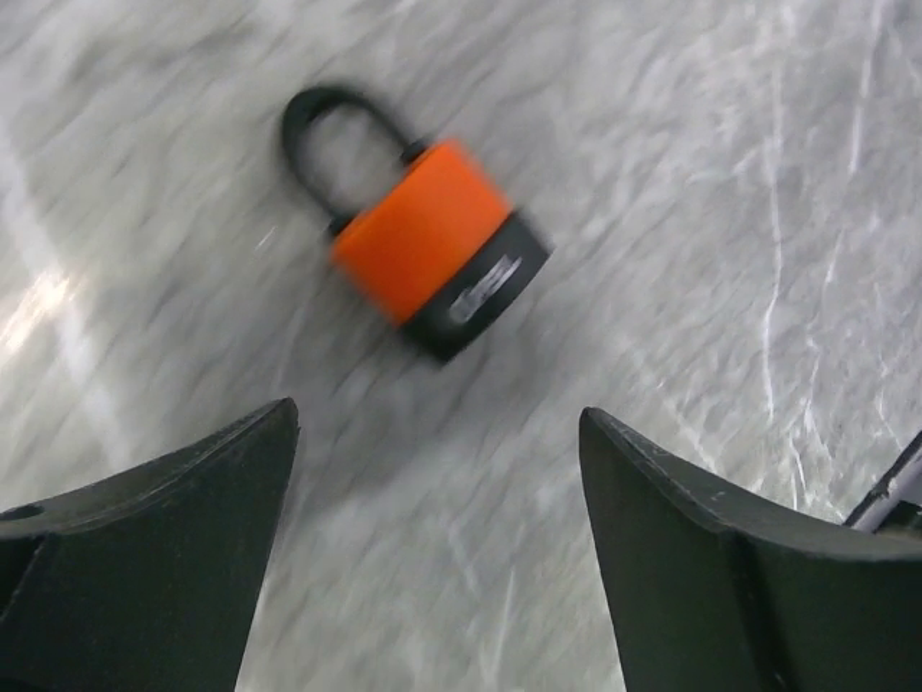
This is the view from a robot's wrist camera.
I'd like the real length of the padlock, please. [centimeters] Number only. 7.4
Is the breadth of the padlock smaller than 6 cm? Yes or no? yes
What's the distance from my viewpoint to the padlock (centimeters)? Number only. 14.2
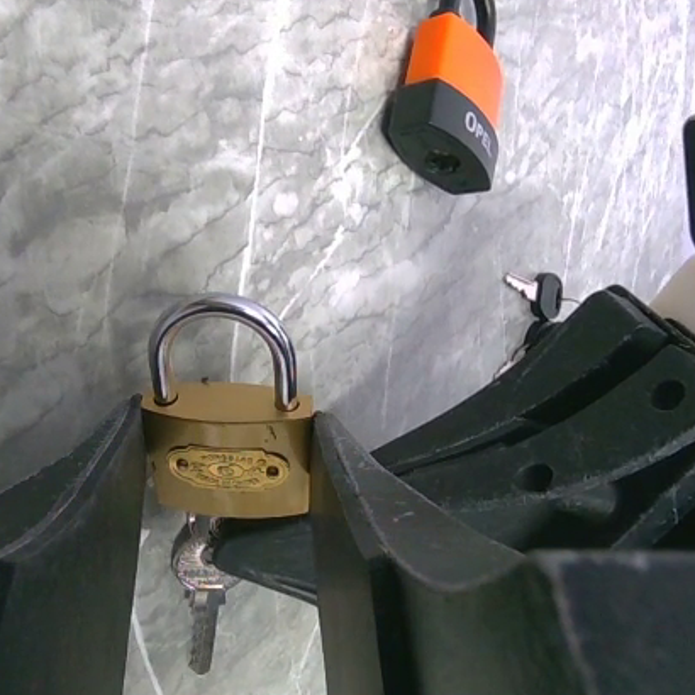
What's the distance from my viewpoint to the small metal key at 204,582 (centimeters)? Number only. 17.9
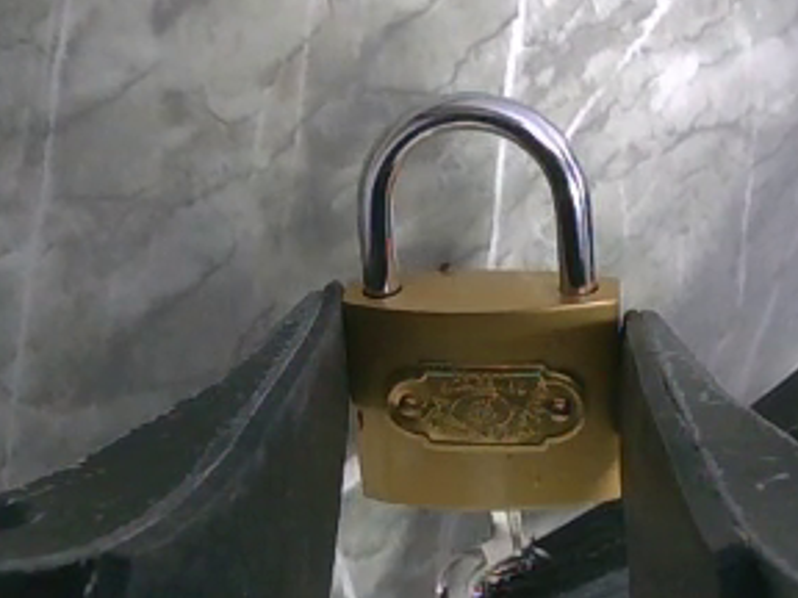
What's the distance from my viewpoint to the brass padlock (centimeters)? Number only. 14.3
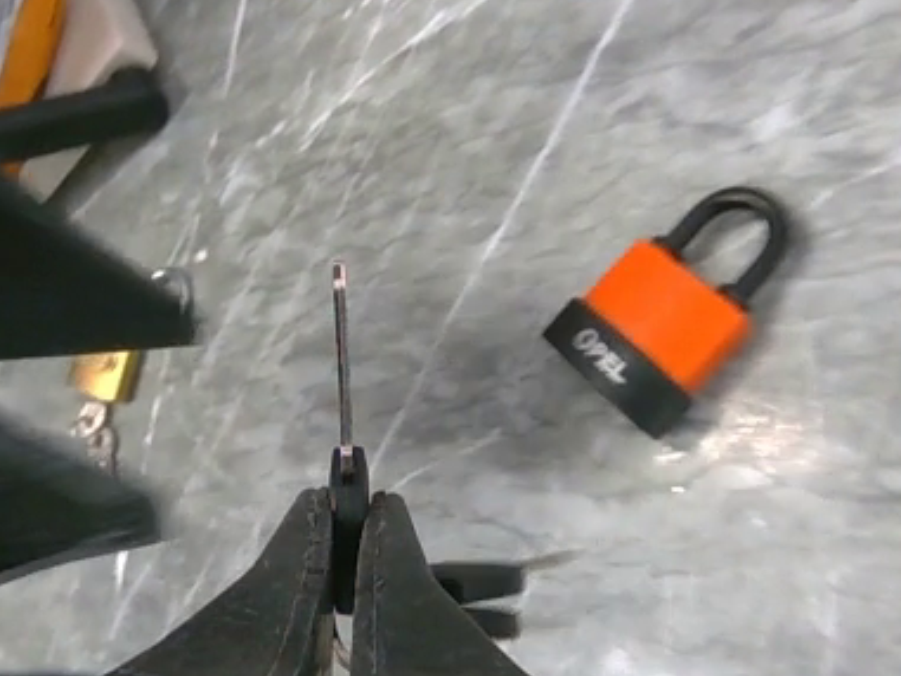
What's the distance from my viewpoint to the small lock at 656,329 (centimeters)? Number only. 25.8
